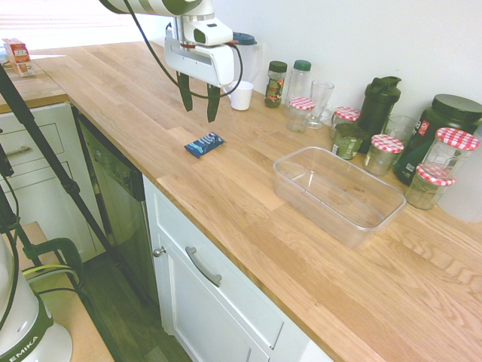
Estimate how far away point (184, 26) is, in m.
0.571
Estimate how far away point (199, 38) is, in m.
0.567
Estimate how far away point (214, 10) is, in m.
0.586
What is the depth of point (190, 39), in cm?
57.9
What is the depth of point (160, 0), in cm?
47.1
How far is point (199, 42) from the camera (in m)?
0.570
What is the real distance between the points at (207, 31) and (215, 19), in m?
0.052
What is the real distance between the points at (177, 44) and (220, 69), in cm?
14.2
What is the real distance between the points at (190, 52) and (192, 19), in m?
0.075
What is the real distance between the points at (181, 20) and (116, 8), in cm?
11.5
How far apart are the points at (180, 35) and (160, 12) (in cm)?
9.2
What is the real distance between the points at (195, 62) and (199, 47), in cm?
5.0
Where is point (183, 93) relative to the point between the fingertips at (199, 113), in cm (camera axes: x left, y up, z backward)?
4.0, 4.7, 0.4
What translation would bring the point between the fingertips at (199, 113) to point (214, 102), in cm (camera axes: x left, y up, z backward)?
-4.1, 1.1, 5.7
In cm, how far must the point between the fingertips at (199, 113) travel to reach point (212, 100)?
7.6
